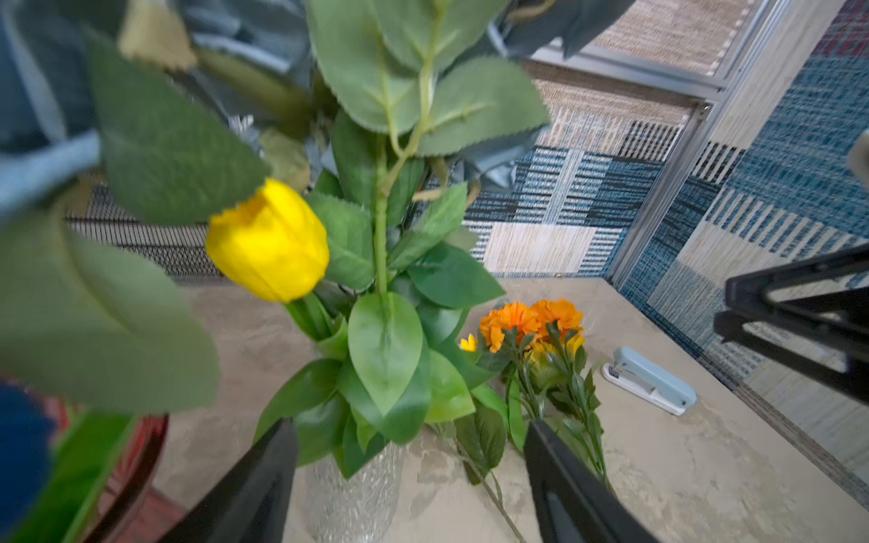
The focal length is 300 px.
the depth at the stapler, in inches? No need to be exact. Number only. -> 17
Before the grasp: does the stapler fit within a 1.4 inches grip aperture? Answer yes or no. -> no
